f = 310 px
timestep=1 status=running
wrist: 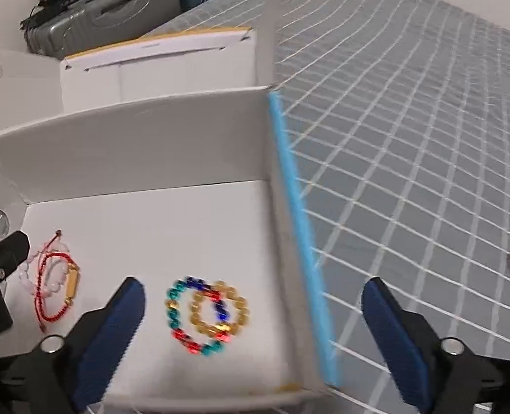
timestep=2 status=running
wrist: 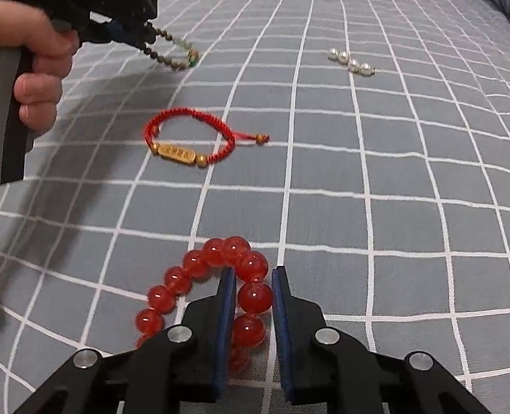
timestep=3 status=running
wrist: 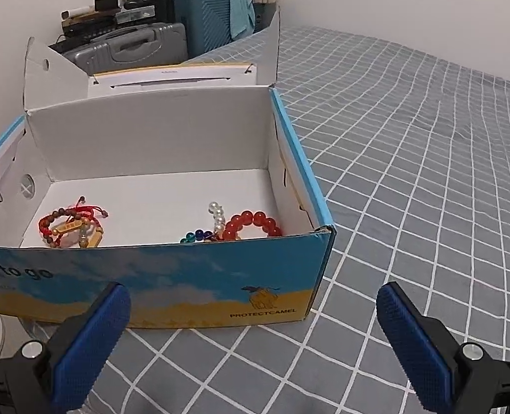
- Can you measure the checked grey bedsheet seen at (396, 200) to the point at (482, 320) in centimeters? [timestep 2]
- 9.0 cm
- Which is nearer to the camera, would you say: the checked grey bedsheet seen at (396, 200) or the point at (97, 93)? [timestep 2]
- the checked grey bedsheet seen at (396, 200)
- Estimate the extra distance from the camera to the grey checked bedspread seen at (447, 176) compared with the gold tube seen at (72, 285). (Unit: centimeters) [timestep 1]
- 8.6 cm
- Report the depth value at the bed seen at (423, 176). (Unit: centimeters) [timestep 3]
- 42.6 cm
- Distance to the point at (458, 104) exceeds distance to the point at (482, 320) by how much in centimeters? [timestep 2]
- 9.7 cm
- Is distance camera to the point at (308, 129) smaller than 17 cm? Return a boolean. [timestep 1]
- false
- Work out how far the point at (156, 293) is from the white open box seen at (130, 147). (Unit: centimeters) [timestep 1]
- 14.4 cm
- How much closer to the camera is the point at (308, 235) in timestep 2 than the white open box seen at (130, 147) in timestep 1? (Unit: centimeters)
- 11.7 cm
